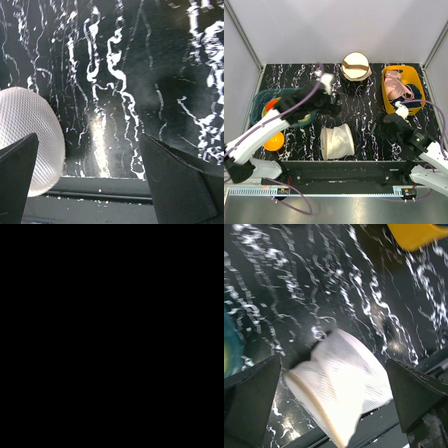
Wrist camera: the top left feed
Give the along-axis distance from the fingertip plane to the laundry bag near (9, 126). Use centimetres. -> Looks like 6.1 centimetres.
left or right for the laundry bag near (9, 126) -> Looks like left.
